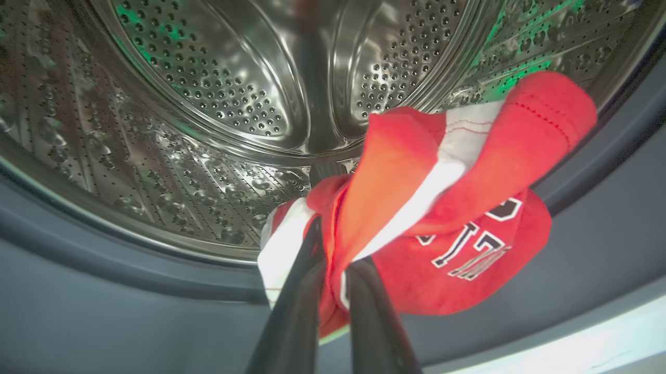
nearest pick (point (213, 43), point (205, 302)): Point (205, 302).
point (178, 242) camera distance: 7 inches.
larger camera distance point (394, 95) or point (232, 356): Point (394, 95).
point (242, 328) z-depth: 6 inches.
